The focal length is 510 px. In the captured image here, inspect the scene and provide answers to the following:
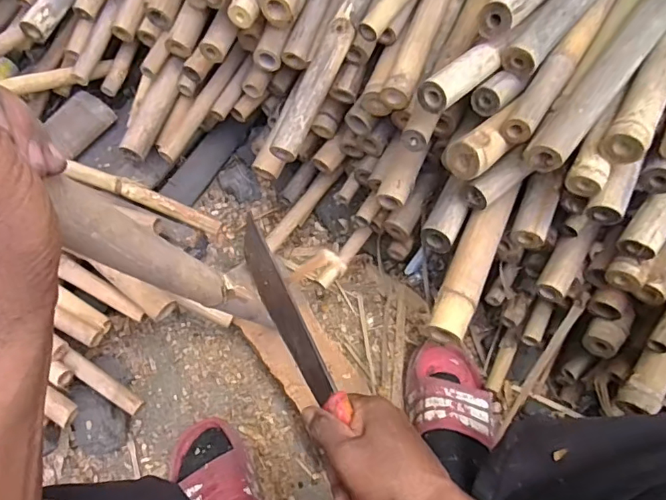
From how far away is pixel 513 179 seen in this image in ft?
1.852

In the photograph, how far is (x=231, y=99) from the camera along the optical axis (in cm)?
69.4

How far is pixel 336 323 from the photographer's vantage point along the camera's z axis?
0.765 m

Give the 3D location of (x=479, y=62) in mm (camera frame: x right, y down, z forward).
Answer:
(138, -178, 517)

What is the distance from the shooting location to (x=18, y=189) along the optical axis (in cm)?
15.9

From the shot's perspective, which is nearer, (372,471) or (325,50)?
(372,471)

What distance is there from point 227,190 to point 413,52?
0.366m

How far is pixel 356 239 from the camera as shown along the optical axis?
719mm

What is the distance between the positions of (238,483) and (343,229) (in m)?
0.387

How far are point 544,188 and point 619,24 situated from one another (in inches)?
6.46

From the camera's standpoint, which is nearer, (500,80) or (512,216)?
(500,80)

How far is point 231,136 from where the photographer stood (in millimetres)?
827

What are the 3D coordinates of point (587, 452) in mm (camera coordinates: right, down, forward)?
(235, 188, 488)

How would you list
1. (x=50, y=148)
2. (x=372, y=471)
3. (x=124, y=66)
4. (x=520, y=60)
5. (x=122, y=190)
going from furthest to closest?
(x=124, y=66) > (x=122, y=190) > (x=520, y=60) > (x=372, y=471) > (x=50, y=148)

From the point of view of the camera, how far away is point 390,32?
0.614m

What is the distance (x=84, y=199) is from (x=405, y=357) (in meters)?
0.591

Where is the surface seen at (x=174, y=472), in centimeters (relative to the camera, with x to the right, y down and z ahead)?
(-21.1, 29.6, 65.1)

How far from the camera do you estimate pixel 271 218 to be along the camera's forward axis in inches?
32.27

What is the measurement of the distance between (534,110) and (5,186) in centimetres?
45.9

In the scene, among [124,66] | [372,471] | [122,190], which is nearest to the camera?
[372,471]

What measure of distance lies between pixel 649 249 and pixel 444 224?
198 mm

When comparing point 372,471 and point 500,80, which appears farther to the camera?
point 500,80

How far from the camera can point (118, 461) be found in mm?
659
